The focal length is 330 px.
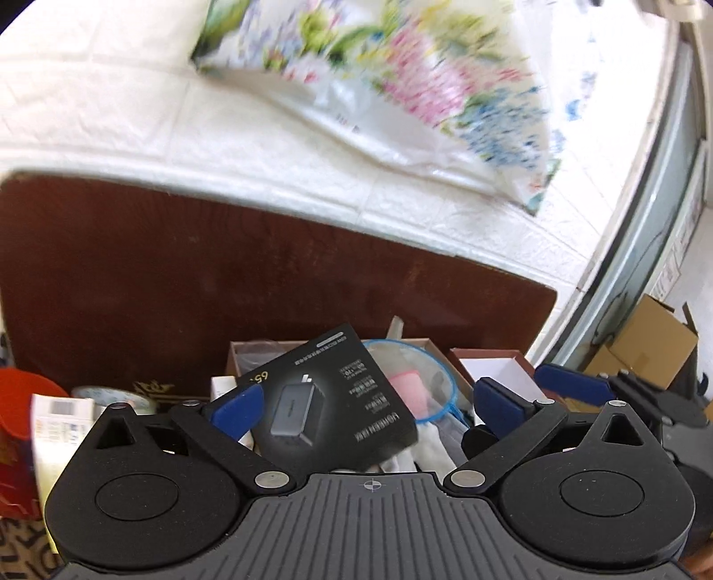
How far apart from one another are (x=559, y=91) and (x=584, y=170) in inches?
10.73

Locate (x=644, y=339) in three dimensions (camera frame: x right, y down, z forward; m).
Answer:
(1.074, 0.142, 0.963)

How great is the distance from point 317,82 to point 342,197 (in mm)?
128

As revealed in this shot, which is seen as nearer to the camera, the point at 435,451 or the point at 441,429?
the point at 435,451

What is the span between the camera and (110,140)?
0.180 meters

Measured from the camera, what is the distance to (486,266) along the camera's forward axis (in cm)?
44.5

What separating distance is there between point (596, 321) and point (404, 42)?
1131 millimetres

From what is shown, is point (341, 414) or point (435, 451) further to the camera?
point (435, 451)

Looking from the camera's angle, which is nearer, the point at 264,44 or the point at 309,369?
the point at 264,44

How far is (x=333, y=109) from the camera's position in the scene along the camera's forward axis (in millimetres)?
249

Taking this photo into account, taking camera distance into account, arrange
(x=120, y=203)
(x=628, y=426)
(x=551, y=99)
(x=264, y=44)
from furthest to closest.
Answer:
(x=551, y=99), (x=120, y=203), (x=264, y=44), (x=628, y=426)

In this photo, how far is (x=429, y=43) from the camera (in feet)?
0.692

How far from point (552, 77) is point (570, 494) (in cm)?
43.1

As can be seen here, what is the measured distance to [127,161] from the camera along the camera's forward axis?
0.198m

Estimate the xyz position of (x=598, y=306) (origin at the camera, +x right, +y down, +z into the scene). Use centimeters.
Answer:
(70.6, 1.2, 85.2)

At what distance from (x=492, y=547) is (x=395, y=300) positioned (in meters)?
0.361

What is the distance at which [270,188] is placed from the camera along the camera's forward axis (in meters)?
0.279

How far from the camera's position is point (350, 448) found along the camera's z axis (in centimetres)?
19.2

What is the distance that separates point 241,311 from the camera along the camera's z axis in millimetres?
309

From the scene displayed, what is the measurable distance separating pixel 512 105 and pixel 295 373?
0.320 metres

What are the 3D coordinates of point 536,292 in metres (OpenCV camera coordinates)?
(0.307, -0.018, 0.557)

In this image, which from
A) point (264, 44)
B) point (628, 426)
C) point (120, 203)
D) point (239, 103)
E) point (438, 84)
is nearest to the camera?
point (628, 426)

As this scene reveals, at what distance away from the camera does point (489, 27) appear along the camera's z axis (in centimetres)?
18.9
